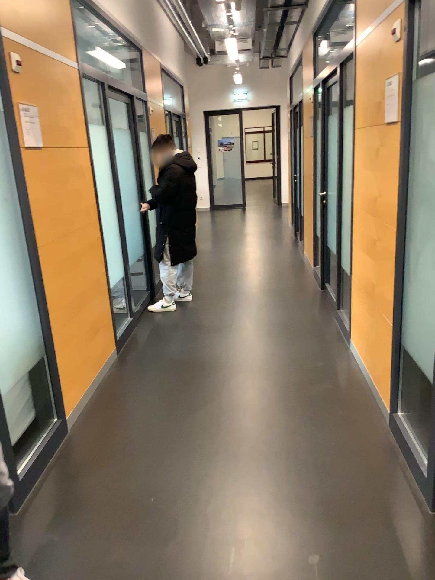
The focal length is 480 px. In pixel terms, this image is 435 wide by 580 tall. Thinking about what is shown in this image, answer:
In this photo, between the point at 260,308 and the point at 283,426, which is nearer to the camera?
the point at 283,426

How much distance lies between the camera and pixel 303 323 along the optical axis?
4.20 meters

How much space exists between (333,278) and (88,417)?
273cm

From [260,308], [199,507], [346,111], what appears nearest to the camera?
[199,507]

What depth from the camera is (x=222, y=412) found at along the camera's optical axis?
2848 millimetres

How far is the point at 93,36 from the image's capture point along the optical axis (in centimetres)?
356

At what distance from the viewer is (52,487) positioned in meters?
2.29

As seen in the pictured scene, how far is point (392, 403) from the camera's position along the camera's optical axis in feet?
8.50

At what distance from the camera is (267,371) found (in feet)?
10.9

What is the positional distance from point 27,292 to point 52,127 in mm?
965

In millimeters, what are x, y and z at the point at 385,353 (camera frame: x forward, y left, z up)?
(2553, -894, -370)

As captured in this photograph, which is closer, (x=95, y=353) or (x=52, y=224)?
(x=52, y=224)

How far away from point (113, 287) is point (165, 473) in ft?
6.59

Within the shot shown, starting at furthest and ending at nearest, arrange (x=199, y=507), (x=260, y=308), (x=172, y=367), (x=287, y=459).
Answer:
(x=260, y=308)
(x=172, y=367)
(x=287, y=459)
(x=199, y=507)

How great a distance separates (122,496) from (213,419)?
741 mm

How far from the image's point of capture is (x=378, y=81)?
2668mm

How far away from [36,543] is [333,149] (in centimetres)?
398

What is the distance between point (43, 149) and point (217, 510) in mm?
1991

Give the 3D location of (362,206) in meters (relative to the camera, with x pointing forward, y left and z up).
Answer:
(3.14, -0.95, 0.50)

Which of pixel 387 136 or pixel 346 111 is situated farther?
pixel 346 111

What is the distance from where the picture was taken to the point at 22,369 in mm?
2309

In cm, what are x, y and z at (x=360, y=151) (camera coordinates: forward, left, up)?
(307, -91, 84)

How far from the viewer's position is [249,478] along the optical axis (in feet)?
7.41
